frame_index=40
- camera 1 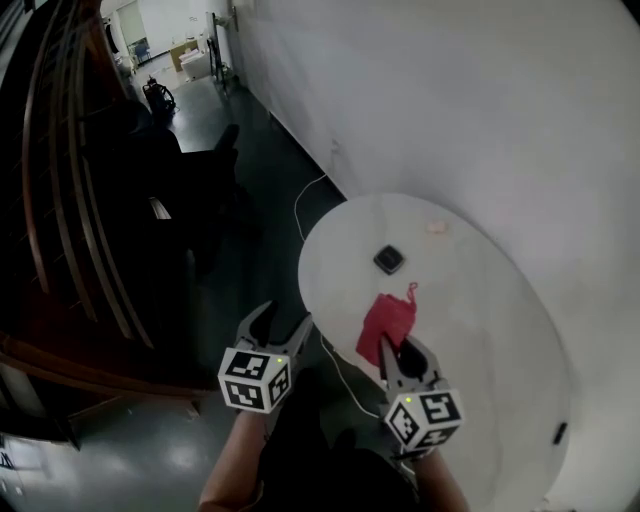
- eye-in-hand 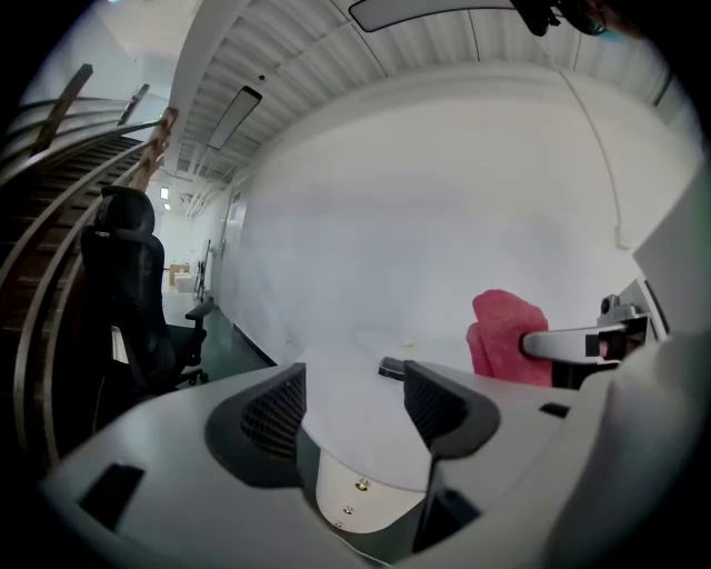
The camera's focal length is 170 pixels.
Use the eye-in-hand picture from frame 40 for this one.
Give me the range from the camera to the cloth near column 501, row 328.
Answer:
0.139 m
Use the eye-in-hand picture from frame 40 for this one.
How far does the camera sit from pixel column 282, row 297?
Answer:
1.229 m
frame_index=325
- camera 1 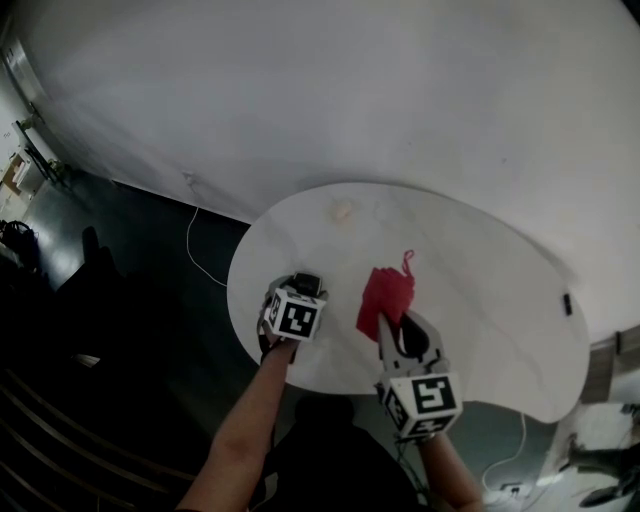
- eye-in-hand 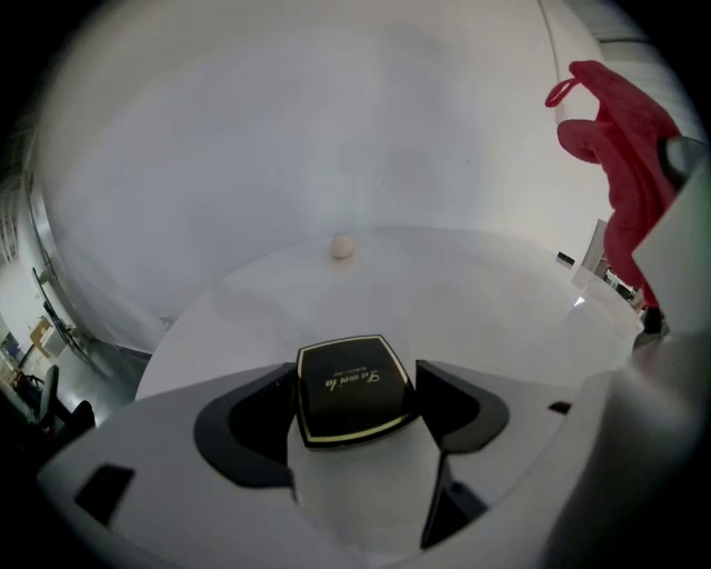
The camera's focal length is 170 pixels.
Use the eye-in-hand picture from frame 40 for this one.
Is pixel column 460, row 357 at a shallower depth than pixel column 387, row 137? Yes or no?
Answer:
yes
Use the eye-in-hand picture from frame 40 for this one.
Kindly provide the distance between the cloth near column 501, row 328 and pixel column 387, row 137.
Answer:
1.144 m
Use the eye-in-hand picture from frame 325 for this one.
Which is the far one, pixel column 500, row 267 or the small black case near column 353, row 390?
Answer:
pixel column 500, row 267
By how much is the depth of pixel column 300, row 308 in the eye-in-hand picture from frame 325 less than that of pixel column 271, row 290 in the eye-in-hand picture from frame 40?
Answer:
1.153 m
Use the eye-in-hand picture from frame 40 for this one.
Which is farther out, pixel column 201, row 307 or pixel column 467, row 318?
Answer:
pixel column 201, row 307
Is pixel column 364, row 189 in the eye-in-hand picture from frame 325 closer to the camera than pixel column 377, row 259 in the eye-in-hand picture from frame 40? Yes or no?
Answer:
yes
